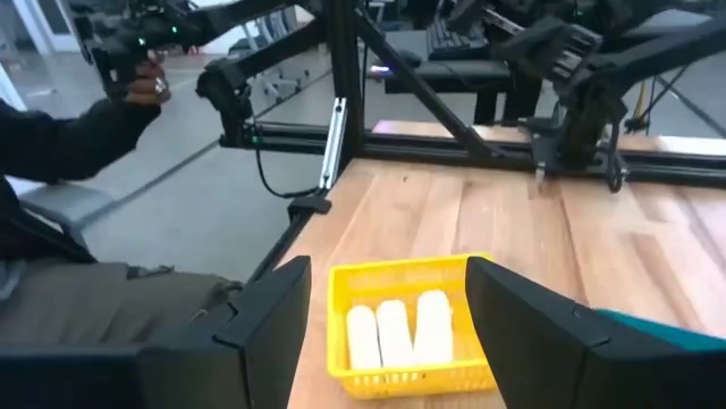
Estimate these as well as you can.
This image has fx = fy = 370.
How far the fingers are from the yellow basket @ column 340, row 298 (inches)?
My estimate: 9.5in.
